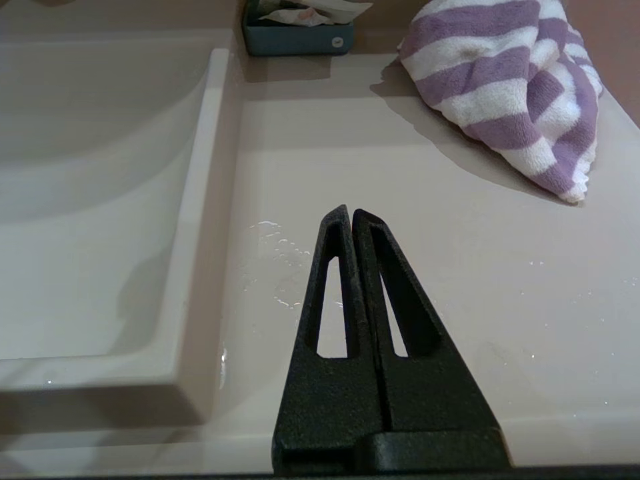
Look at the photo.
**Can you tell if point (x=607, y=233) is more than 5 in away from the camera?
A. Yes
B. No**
A. Yes

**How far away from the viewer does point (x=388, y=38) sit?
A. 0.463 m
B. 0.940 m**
A. 0.463 m

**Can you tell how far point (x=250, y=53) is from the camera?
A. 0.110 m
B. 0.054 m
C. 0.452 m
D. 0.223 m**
C. 0.452 m

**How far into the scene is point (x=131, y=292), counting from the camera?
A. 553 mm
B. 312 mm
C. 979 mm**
B. 312 mm

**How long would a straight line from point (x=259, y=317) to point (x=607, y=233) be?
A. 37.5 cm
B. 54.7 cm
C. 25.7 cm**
C. 25.7 cm

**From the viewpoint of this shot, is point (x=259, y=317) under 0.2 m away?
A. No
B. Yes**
A. No

